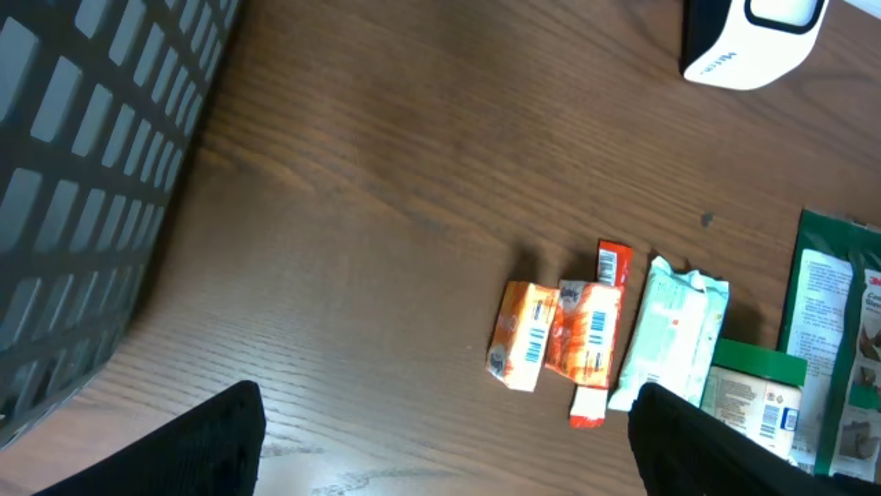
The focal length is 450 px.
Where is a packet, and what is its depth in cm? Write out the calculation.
Pixel: (515, 356)
Endpoints: (507, 386), (534, 285)
Size in pixels = √((534 − 507)² + (386 − 285)²) = 105 px
Actual size ≈ 7.3 cm
Distance = focal length × actual size ÷ size in pixels = 450 × 7.3 ÷ 105 = 31.3 cm
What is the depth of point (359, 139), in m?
0.343
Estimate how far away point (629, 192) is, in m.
0.393
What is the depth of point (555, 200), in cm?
37.7
